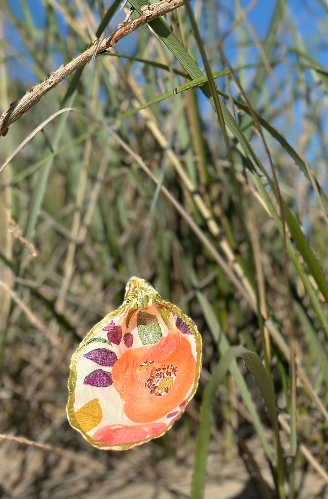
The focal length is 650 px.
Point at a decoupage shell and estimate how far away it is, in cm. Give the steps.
Position in the image: (134, 371)
Endpoints: (98, 446), (167, 301)
Span in the image = √((167 - 98)² + (446 - 301)²) = 161 px
True span ≈ 7.3 cm
Depth = focal length · true span / span in the image = 650 · 7.3 / 161 = 29.5 cm
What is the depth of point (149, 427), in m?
0.28
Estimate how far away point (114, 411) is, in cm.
29.3
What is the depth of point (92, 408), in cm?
28.9
